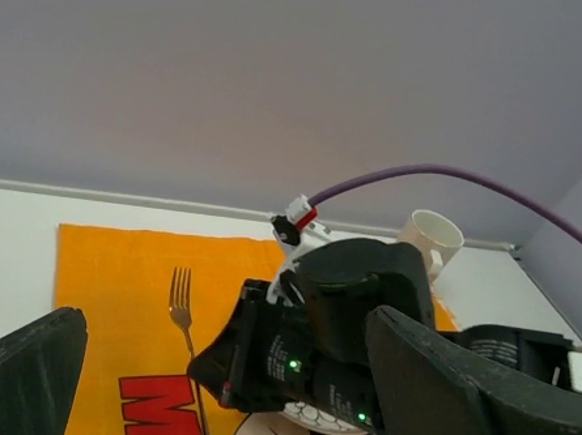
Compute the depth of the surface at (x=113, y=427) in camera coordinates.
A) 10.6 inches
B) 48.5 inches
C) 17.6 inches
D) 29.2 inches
C)
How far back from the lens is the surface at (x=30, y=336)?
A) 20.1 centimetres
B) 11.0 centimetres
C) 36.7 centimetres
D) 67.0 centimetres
B)
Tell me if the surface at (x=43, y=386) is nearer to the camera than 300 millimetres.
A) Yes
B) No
A)
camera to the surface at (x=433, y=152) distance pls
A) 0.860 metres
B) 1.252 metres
A)
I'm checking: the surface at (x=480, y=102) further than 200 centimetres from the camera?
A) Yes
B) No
B)
